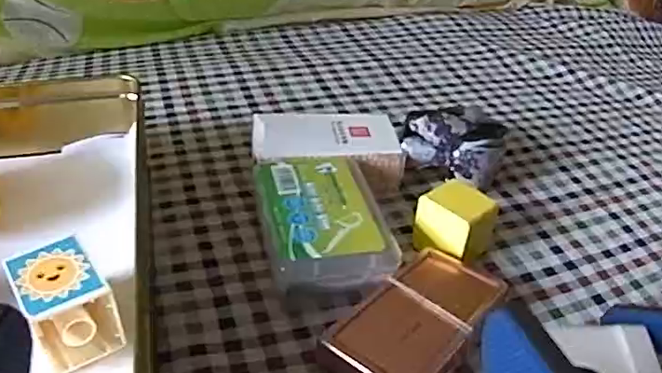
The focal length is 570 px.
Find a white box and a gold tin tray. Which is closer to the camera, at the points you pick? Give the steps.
White box: pixel (328, 139), depth ≈ 29.5 cm
Gold tin tray: pixel (141, 221), depth ≈ 20.6 cm
Comparison: 20.6 < 29.5
Closer: gold tin tray
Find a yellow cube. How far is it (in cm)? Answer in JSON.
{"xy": [455, 221], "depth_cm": 23.2}
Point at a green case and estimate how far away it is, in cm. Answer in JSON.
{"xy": [328, 226], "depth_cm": 23.3}
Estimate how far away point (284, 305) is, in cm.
22.9
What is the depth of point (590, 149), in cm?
33.0
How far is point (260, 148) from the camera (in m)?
0.29
